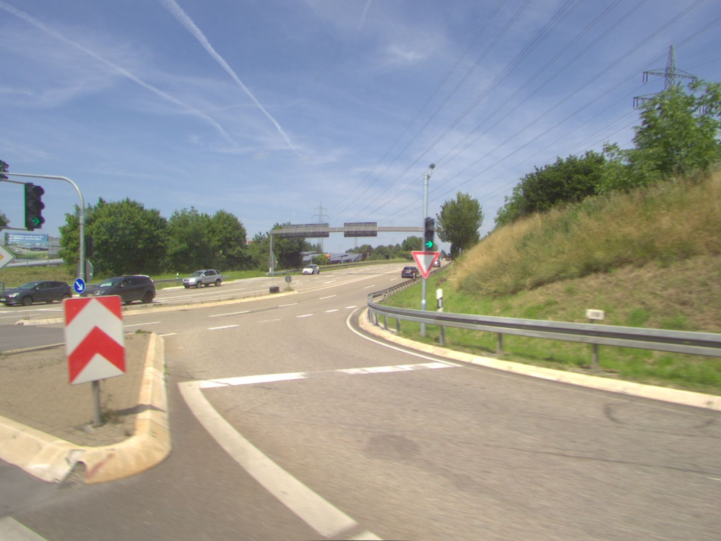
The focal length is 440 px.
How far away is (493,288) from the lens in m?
16.6

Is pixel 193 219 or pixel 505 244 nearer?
pixel 505 244

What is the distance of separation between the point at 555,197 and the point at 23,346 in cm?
2594

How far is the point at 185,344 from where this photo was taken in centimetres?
1090

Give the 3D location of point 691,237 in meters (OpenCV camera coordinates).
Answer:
(7.89, -0.74, 10.63)

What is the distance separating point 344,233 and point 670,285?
2220 inches

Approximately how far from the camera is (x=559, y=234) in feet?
61.6

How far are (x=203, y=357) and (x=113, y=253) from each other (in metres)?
49.2

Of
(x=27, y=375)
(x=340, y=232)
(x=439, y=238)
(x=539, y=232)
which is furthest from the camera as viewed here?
(x=340, y=232)

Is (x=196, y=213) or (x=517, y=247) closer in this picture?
(x=517, y=247)

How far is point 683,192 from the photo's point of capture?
13.3 meters

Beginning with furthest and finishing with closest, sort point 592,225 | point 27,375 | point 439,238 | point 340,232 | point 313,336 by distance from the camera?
point 340,232 > point 439,238 > point 592,225 > point 313,336 > point 27,375

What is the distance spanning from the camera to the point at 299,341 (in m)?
12.0

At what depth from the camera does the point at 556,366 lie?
780cm

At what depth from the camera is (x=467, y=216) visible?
36435 mm

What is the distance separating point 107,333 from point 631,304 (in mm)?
10452

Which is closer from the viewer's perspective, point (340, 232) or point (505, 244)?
point (505, 244)

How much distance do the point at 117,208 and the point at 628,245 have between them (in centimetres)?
5318

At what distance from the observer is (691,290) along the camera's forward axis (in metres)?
9.52

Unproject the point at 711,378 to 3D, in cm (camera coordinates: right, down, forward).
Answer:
(526, 155, 665)

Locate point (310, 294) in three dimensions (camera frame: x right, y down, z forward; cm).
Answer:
(-391, 182, 3452)

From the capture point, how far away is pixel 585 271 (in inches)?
500

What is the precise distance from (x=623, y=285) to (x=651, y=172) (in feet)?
21.7
